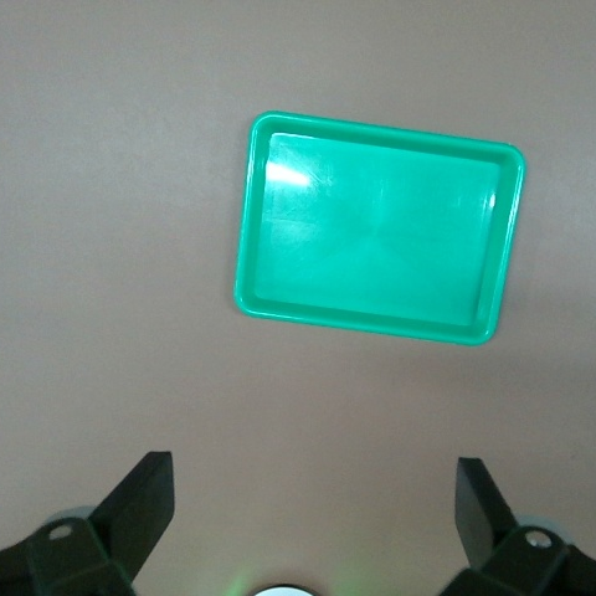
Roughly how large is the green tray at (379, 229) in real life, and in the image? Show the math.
Physical size ≈ 33.4 cm
Edge pixels: (243, 211), (509, 248)
Apparent size = √((509 − 243)² + (248 − 211)²) = 269 px
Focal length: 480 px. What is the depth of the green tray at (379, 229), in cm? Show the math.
Depth = focal length × physical size / apparent size = 480 × 33.4 / 269 = 59.6 cm
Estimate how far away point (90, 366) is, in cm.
64.9
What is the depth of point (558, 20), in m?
0.579
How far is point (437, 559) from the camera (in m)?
0.702
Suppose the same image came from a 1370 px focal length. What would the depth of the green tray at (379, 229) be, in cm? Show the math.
Depth = focal length × physical size / apparent size = 1370 × 33.4 / 269 = 170.1 cm
